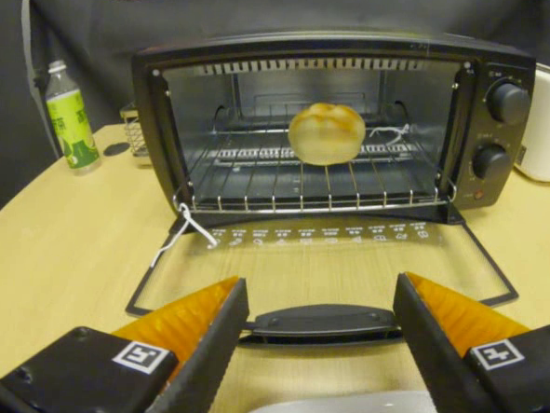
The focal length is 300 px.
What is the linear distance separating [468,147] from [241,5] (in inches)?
21.71

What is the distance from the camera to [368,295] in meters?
0.226

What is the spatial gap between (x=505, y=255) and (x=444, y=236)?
0.226 feet

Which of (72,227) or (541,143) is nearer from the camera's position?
(541,143)

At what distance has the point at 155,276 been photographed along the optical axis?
26.7cm

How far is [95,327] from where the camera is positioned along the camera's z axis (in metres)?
0.213

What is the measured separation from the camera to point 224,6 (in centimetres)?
49.3

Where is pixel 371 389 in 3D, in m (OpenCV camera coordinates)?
(0.055, 0.140, 0.158)

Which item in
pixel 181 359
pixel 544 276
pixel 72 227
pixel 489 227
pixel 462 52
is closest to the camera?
pixel 181 359

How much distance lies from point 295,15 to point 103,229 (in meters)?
0.555

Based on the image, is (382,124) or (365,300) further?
(382,124)

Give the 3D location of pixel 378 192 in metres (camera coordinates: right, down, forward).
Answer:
(0.097, -0.014, 0.275)

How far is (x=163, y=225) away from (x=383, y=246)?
235 mm

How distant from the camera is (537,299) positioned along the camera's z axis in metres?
0.176

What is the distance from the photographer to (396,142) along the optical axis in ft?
1.063

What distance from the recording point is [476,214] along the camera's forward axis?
283 mm

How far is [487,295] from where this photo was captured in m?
0.199

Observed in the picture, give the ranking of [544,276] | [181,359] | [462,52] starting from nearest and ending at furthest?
1. [181,359]
2. [462,52]
3. [544,276]

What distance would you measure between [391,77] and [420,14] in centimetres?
31.6

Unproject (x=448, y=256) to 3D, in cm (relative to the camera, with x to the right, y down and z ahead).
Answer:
(15.5, 5.8, 24.4)

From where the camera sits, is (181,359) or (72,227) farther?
(72,227)

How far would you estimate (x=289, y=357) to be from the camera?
190mm

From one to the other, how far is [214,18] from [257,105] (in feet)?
1.050
